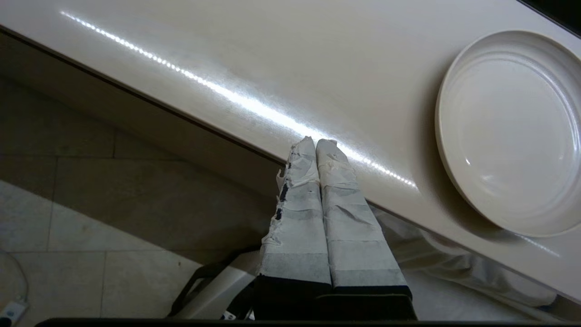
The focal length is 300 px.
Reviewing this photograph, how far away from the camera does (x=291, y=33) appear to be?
0.896 feet

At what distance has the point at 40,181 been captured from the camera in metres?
1.016

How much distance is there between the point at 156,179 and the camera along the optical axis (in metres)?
1.087

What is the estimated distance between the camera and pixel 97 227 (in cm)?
102.9

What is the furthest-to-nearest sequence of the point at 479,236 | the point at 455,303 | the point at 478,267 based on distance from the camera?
the point at 455,303
the point at 478,267
the point at 479,236

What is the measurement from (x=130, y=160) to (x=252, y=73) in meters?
0.989

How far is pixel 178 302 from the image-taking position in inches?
34.05

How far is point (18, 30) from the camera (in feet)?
0.767

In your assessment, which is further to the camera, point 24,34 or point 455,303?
point 455,303

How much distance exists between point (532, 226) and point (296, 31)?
28.8 centimetres

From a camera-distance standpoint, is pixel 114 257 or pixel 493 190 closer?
pixel 493 190

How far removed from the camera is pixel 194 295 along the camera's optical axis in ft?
2.902

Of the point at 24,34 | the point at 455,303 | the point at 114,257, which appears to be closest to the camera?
the point at 24,34

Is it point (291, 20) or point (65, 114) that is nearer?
point (291, 20)

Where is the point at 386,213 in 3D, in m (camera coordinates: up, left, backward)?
(-0.041, -0.087, -0.271)

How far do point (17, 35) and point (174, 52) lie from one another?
4.88 inches

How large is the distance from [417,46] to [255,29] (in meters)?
0.163

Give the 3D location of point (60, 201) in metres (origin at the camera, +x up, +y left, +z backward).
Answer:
(-0.114, 0.803, -1.017)

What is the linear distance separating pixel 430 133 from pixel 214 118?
0.670ft

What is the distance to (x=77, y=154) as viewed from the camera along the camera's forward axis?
3.446 ft

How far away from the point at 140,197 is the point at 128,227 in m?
0.110

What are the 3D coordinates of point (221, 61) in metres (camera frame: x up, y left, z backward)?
(0.094, 0.061, -0.259)

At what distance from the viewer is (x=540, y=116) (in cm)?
31.7
